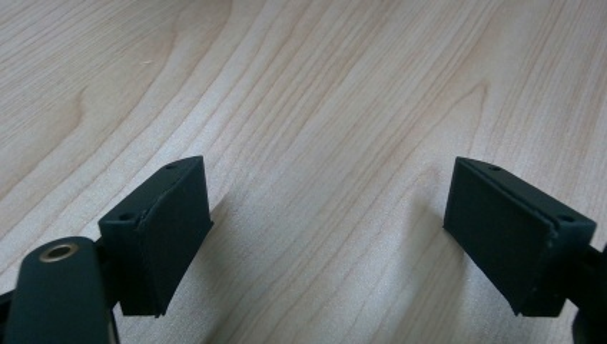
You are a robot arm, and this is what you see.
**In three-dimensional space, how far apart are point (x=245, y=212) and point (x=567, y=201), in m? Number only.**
0.111

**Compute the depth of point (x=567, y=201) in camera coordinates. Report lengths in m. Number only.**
0.107

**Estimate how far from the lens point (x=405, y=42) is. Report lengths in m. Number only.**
0.140

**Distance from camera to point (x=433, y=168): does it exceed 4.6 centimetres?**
yes

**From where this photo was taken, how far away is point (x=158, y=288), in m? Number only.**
0.066

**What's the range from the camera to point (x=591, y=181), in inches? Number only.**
4.3

